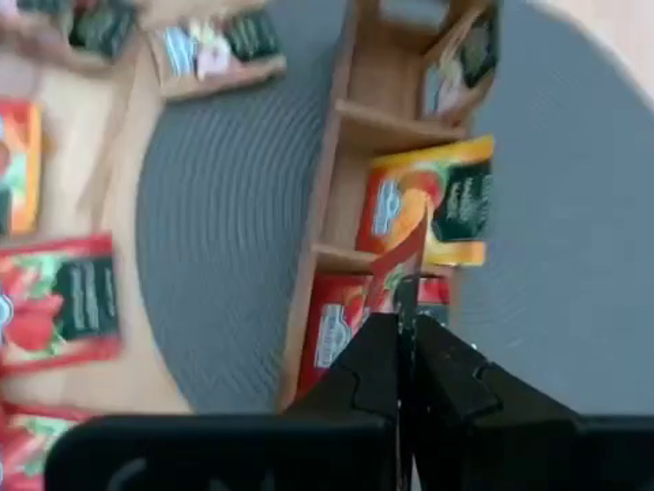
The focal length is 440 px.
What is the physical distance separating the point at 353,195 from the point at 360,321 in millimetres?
85

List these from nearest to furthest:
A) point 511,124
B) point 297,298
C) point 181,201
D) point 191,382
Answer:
point 297,298 → point 191,382 → point 181,201 → point 511,124

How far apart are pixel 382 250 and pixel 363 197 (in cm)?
4.2

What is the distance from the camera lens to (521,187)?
286mm

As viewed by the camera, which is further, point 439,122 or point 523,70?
point 523,70

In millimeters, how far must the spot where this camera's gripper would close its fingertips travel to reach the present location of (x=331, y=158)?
131

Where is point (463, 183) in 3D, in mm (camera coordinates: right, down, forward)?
(68, -31, 219)

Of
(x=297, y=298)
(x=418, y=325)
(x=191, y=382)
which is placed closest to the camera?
(x=418, y=325)

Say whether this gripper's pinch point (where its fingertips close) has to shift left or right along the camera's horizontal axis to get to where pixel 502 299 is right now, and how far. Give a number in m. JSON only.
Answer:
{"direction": "right", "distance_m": 0.089}

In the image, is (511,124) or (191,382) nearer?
(191,382)

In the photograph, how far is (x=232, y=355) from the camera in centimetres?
24.1

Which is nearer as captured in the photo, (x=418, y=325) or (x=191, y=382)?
(x=418, y=325)

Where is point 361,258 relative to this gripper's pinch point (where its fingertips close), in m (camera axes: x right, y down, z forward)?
(-0.001, -0.013, 0.105)

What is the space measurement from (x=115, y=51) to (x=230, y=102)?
7.5 cm

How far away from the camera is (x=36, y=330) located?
0.231 metres

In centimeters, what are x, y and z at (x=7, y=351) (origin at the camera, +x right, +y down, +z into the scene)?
(-15.6, 5.2, 22.7)

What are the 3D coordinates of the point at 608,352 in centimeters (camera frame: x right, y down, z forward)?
(17.4, 6.6, 26.4)

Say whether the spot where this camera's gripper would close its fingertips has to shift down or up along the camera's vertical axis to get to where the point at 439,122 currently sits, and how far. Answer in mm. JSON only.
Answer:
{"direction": "up", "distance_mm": 89}

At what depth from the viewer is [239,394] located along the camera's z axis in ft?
0.775

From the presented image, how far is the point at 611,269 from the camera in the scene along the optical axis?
0.278 meters

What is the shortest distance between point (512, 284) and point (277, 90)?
0.189 metres

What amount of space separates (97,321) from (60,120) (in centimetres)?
11.8

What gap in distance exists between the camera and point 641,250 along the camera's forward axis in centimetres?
28.4

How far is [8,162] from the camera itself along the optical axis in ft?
0.811

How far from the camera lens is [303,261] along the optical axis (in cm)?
21.0

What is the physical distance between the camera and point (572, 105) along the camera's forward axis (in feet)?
1.007

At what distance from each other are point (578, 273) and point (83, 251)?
11.45 inches
